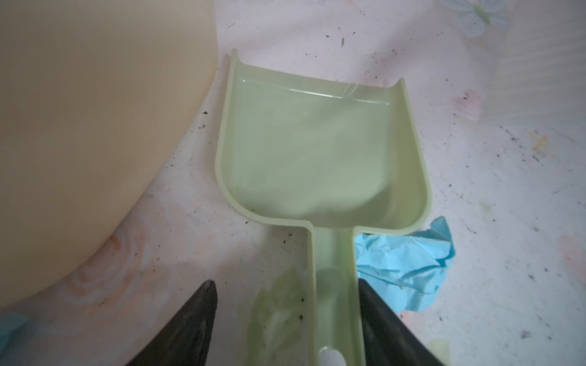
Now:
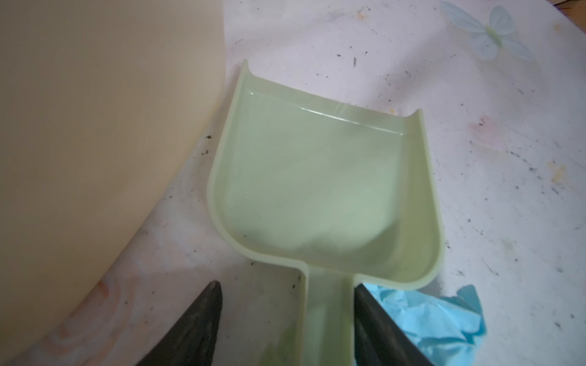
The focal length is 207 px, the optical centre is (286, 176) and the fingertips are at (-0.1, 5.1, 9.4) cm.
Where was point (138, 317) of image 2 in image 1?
[146, 266]
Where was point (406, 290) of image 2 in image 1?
[393, 235]
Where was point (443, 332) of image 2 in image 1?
[420, 264]
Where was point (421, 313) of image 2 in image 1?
[402, 252]
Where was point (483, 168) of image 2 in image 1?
[465, 138]
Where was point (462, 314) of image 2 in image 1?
[435, 245]
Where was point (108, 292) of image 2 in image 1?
[120, 245]
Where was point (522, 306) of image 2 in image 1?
[497, 260]
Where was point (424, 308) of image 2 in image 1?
[404, 247]
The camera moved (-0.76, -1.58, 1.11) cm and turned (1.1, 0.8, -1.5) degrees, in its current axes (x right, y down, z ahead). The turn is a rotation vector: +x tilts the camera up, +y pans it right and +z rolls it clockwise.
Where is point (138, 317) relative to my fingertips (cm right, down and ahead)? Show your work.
In image 1: (146, 266)
Lens distortion: small
Corrected for the turn = (146, 266) rotated by (-1.1, -0.8, 1.5) degrees = (138, 268)
Shift in y = 268 - 317 = -49 px
Pixels from centre = 268 - 176 = 92 px
Depth = (focal length × move down - pixels from centre × move ahead) / shift = (207 × (-1.58) - 92 × 1.11) / (-49) = (-327.06 - 102.12) / (-49) = -429.18 / (-49) = 8.8 cm
Right of the camera ≈ -6.3 cm
Down from the camera ≈ 5.6 cm
From the fingertips = (right, down, depth) - fingertips = (-6.3, 5.6, 8.8) - (-0.1, 5.1, 9.4) = (-6.2, 0.5, -0.6) cm
Between the fingers? no
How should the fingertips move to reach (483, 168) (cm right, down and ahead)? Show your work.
In image 1: (465, 138)
Lens distortion: small
Corrected for the turn = (465, 138) rotated by (-1.1, -0.8, 1.5) degrees = (460, 147)
Shift in x = 460 - 483 = -23 px
Pixels from centre = 460 - 286 = 174 px
Depth = (focal length × move right - pixels from centre × move ahead) / shift = (207 × (-0.76) - 174 × 1.11) / (-23) = (-157.32 - 193.14) / (-23) = -350.46 / (-23) = 15.2 cm
Right of the camera ≈ 14.6 cm
Down from the camera ≈ -0.5 cm
From the fingertips = (right, down, depth) - fingertips = (14.6, -0.5, 15.2) - (-0.1, 5.1, 9.4) = (14.7, -5.6, 5.8) cm
Between the fingers? no
